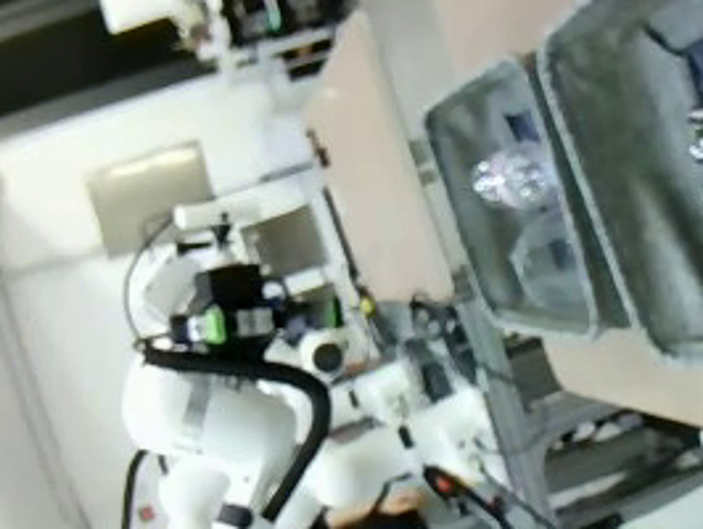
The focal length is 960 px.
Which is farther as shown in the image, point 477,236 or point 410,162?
point 410,162

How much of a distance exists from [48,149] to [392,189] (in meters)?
4.508

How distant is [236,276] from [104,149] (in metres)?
5.454

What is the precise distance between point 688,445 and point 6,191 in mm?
4946

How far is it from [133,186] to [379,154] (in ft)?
14.112

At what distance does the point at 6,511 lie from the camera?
4470mm

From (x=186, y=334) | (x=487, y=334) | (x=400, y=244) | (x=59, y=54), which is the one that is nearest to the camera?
(x=186, y=334)

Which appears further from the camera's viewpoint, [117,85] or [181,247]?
[117,85]

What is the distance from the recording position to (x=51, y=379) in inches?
237.79

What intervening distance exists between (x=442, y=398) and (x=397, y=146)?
25.03 inches

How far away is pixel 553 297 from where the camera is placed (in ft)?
3.030

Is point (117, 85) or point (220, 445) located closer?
point (220, 445)

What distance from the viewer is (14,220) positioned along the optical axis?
601.4 cm

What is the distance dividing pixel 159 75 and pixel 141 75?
0.396ft

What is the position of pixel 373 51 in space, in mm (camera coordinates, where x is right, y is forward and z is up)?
(39, 1921, 427)

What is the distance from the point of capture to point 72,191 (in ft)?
19.860

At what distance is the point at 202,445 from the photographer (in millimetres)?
884

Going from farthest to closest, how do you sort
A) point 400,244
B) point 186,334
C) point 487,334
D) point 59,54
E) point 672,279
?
point 59,54
point 400,244
point 487,334
point 186,334
point 672,279

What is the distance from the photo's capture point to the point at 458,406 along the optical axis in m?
1.996

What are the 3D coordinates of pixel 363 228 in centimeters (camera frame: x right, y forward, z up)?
(2.8, 241.3, 8.9)

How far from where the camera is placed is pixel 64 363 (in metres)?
6.051

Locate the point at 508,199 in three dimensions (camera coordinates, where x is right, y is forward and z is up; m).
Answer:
(0.138, 0.852, 0.058)

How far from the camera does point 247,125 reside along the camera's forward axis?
6171 mm
